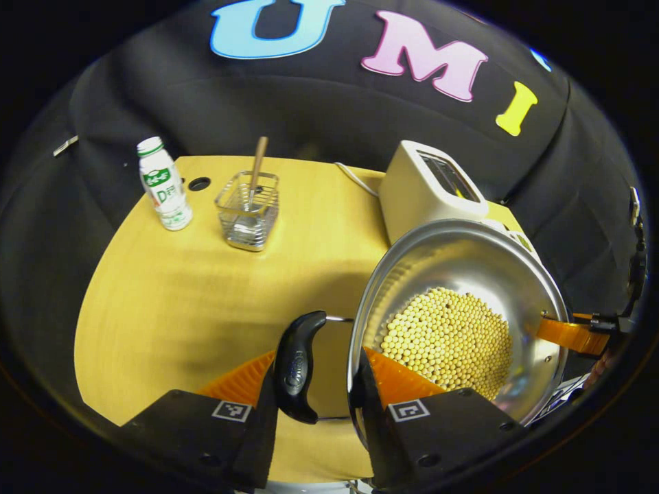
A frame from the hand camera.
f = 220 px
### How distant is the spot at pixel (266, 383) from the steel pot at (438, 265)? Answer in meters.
0.189

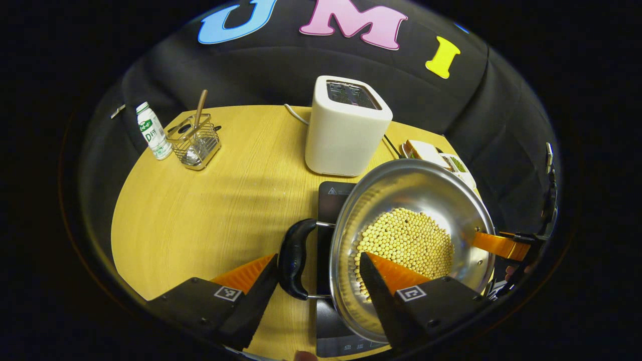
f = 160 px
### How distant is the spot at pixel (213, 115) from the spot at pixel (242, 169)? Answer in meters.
0.297

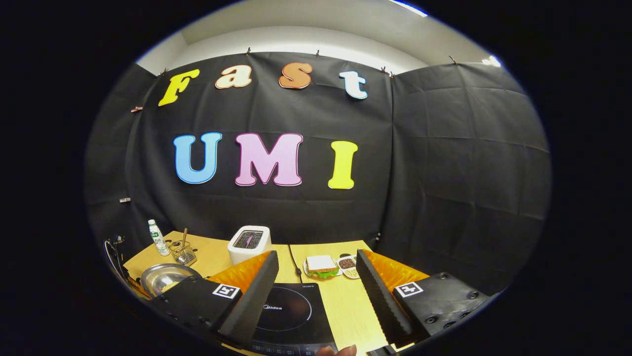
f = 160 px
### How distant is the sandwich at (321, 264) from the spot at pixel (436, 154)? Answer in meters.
0.897

